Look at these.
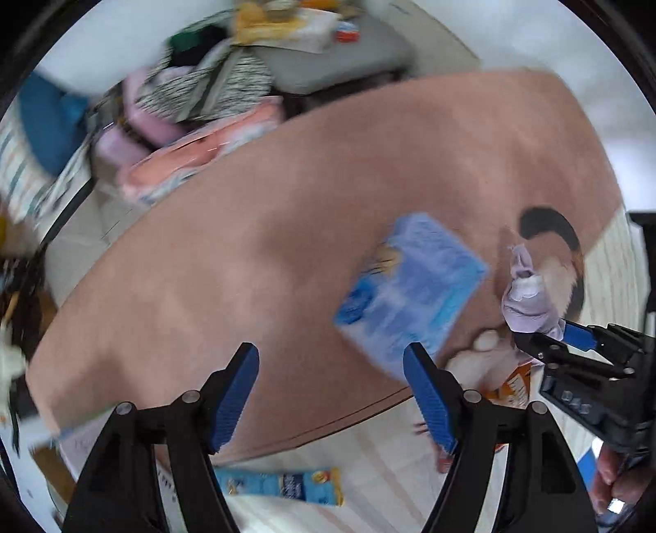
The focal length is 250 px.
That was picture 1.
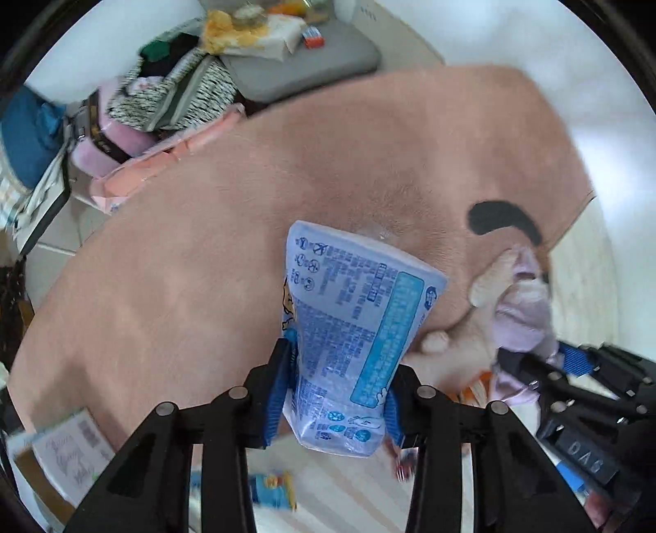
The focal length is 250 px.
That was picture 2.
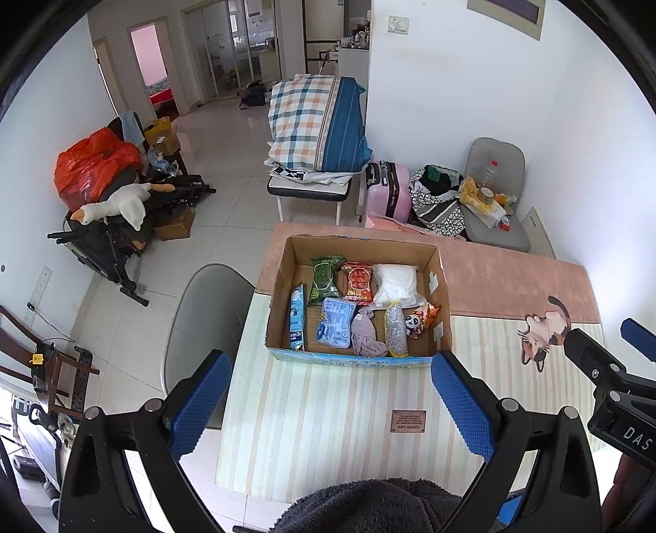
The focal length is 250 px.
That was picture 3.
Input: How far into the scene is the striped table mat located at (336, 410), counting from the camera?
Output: 17.6 in.
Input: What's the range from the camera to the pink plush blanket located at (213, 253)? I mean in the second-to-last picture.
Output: 6.8 in.
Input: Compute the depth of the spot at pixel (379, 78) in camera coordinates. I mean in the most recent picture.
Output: 34.2 in.
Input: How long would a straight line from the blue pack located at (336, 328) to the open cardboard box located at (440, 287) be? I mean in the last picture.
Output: 9.1 in.
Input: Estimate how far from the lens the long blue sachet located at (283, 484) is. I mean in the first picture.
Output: 7.4 in.
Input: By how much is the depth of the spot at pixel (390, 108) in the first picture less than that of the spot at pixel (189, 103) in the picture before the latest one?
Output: 11.0 in.
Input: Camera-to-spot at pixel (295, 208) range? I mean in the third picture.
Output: 67.5 in.
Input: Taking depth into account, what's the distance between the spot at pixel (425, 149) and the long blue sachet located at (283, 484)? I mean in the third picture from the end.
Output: 13.6 in.
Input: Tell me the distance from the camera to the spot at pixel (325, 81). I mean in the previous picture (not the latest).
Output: 19.1 in.
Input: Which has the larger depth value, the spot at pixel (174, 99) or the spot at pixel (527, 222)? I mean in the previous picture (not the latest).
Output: The spot at pixel (174, 99).
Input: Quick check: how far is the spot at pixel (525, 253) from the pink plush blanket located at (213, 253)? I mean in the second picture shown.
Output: 11.5 in.
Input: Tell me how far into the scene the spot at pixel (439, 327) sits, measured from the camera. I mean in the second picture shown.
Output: 7.6 in.
